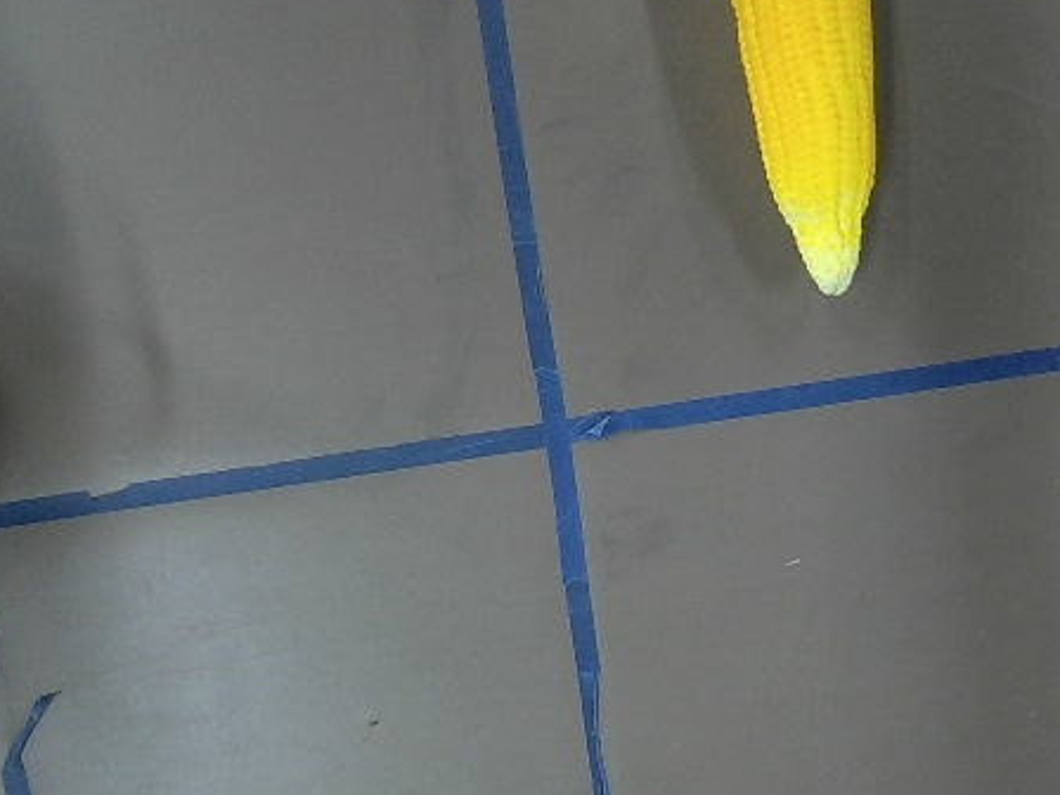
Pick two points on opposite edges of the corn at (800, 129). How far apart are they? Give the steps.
Physical size ≈ 4.2 cm
Edge pixels: (758, 132), (874, 126)
Apparent size = sqrt((874 - 758)^2 + (132 - 126)^2) = 116 px
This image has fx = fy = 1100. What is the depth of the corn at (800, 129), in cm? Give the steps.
Depth = focal length * physical size / apparent size = 1100 * 4.2 / 116 = 39.8 cm
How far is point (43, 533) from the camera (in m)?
0.448
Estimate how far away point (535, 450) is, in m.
0.453
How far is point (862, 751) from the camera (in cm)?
48.2
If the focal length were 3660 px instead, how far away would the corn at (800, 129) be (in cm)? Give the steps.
Depth = focal length * physical size / apparent size = 3660 * 4.2 / 116 = 132.5 cm
